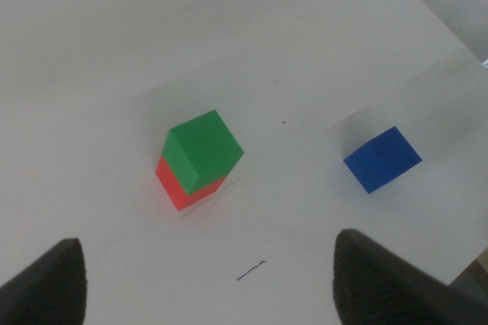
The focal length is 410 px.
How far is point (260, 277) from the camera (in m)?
0.412
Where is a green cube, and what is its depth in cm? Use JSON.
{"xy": [201, 148], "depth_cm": 35.0}
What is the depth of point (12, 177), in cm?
41.0
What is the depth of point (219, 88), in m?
0.523
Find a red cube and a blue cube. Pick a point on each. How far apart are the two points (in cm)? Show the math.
Red cube: pixel (172, 184), depth ≈ 40.2 cm
Blue cube: pixel (382, 158), depth ≈ 44.5 cm
Gap across the image ≈ 22.7 cm
Depth gap = 44.5 − 40.2 = 4.3 cm
Total distance = √(gap across the image² + depth gap²) = √(22.7² + 4.3²) = 23.1 cm
